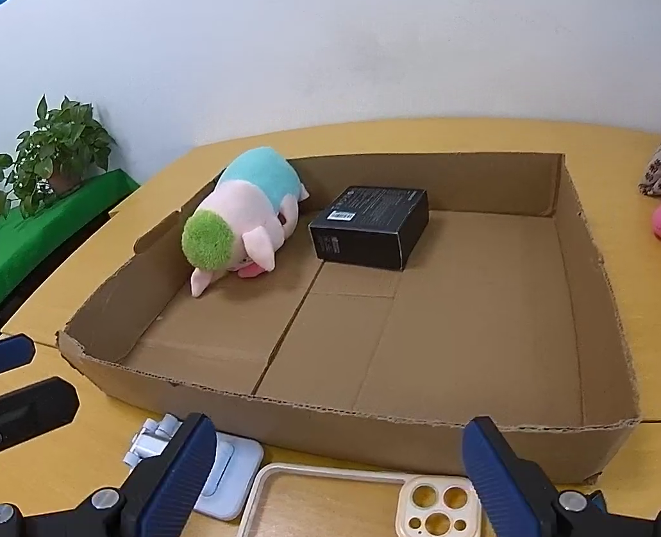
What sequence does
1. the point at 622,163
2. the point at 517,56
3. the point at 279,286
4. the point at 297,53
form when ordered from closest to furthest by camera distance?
the point at 279,286
the point at 622,163
the point at 517,56
the point at 297,53

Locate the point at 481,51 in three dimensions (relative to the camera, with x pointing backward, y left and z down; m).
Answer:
(-0.750, -0.334, -0.499)

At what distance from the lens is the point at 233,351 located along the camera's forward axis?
0.348 metres

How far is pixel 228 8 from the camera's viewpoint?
83.1cm

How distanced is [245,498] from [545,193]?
437 mm

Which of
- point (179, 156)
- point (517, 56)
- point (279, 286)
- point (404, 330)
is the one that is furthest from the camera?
point (179, 156)

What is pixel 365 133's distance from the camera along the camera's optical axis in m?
0.846

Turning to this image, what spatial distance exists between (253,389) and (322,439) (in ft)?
0.346

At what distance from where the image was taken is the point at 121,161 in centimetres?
122.1

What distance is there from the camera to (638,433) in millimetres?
200

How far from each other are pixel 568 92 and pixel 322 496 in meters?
0.939

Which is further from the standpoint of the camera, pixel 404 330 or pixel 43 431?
pixel 404 330

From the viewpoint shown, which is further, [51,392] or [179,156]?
[179,156]

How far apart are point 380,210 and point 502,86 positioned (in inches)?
24.57

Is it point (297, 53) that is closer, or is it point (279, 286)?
point (279, 286)

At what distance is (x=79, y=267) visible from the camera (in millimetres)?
613

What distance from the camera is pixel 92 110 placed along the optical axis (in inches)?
43.02

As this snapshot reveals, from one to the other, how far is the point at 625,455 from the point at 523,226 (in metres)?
0.290

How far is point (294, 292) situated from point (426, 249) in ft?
0.485

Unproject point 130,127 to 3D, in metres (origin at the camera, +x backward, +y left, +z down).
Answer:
(-1.127, 0.654, -0.480)

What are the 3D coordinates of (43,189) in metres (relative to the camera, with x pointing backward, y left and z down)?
(-1.130, 1.029, -0.314)

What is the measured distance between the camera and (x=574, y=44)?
65.7cm

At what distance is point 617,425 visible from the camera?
0.139 m
